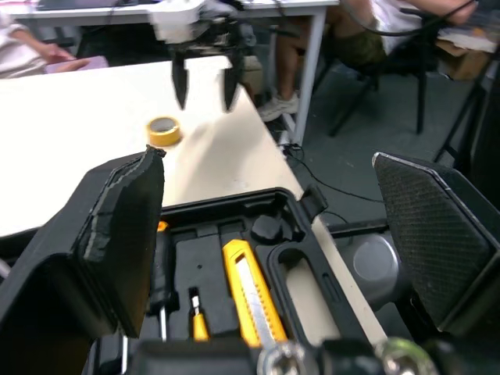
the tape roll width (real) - 5cm
